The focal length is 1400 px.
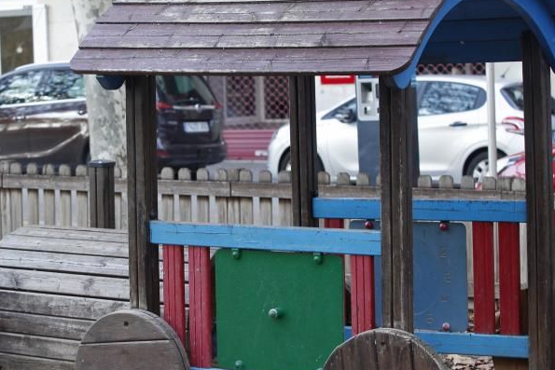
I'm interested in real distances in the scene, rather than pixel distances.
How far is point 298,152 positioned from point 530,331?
1489 mm

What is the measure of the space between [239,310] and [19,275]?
1272mm

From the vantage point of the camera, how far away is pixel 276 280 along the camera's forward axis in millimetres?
6000

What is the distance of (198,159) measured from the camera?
1877 centimetres

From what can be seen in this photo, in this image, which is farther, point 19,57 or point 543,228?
point 19,57

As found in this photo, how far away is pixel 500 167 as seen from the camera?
15004 mm

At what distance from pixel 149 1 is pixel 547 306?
229 cm

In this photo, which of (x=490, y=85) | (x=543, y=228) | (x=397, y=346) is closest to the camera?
(x=397, y=346)

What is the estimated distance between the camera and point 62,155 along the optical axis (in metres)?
18.1

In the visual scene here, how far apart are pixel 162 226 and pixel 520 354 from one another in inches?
72.7

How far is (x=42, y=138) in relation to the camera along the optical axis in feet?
60.0

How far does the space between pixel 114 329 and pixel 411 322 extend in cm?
140

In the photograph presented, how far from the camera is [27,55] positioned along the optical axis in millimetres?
25987

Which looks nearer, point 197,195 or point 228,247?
point 228,247

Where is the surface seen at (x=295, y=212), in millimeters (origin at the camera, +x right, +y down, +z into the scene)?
(91, 144, 7256)

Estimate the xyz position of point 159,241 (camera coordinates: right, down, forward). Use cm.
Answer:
(-52, 25, 620)

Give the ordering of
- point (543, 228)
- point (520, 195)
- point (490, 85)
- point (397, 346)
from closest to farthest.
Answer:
point (397, 346), point (543, 228), point (520, 195), point (490, 85)

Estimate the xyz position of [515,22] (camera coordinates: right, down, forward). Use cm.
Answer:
(110, -75, 656)

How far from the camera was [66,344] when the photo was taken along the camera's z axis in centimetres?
663

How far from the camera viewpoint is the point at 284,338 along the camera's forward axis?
6023 millimetres

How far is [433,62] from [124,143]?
22.7 feet

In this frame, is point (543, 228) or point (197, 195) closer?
point (543, 228)

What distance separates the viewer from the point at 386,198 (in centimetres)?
552
